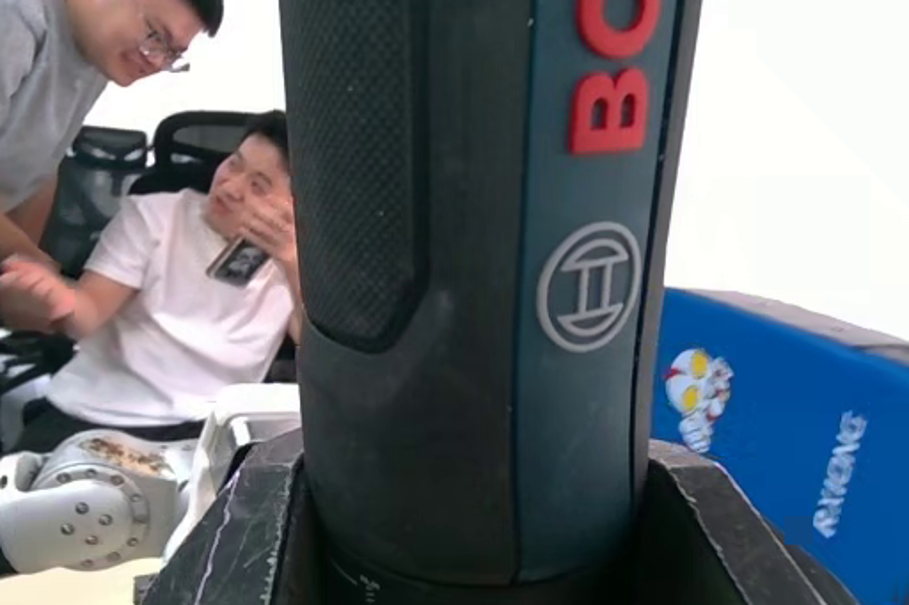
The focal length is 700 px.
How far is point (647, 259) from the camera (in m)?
0.061
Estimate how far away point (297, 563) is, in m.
0.065
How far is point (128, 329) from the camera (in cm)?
128.6
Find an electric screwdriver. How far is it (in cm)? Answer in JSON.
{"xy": [483, 98], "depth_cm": 5.4}
